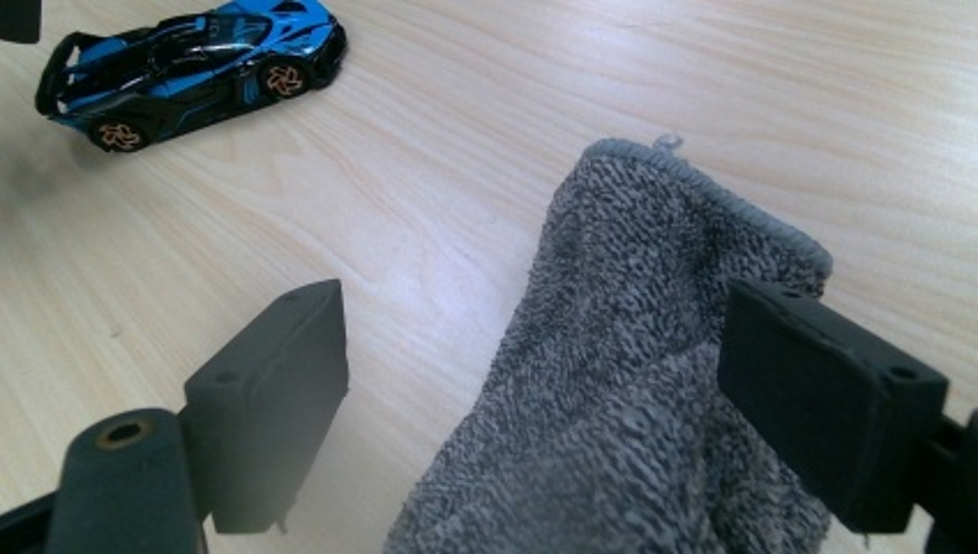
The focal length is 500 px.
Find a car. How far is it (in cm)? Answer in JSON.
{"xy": [167, 77], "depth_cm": 24.7}
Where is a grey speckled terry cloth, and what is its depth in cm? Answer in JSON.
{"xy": [603, 458], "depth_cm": 9.2}
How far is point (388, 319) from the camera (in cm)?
18.6
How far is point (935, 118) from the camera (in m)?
0.187
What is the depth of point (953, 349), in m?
0.148
